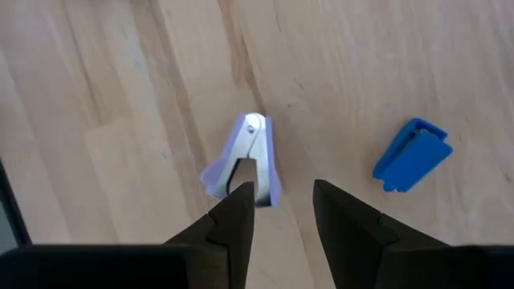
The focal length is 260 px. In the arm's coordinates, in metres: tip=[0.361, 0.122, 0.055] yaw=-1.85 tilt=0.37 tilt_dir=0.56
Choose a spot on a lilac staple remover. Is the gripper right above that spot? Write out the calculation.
Lilac staple remover: at (262, 148)
Going straight down, the gripper lands at: (299, 166)
Error right in the picture ≈ -0.020 m
Error up in the picture ≈ 0.013 m
Picture right, in the arm's axes = (cos(yaw), sin(yaw)) = (cos(-1.85), sin(-1.85)) = (-0.276, -0.961)
Picture up, in the arm's axes = (-sin(yaw), cos(yaw)) = (0.961, -0.276)
Move = error right × picture right + error up × picture up = -0.020 × (-0.276, -0.961) + 0.013 × (0.961, -0.276) = (0.018, 0.016) m
Target = tip + move = (0.361, 0.122) + (0.018, 0.016) = (0.379, 0.138) m
Length of the move = √(0.018² + 0.016²) = 0.024 m
Lined up (within 0.02 m)? 0.024 ≥ 0.02, so no
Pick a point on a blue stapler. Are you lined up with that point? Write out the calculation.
Blue stapler: at (412, 154)
Going straight down, the gripper lands at: (299, 166)
Error right in the picture ≈ 0.056 m
Error up in the picture ≈ 0.013 m
Picture right, in the arm's axes = (cos(yaw), sin(yaw)) = (cos(-1.85), sin(-1.85)) = (-0.276, -0.961)
Picture up, in the arm's axes = (-sin(yaw), cos(yaw)) = (0.961, -0.276)
Move = error right × picture right + error up × picture up = 0.056 × (-0.276, -0.961) + 0.013 × (0.961, -0.276) = (-0.003, -0.057) m
Target = tip + move = (0.361, 0.122) + (-0.003, -0.057) = (0.358, 0.065) m
Length of the move = √((-0.003)² + (-0.057)²) = 0.057 m
Lined up (within 0.02 m)? 0.057 ≥ 0.02, so no
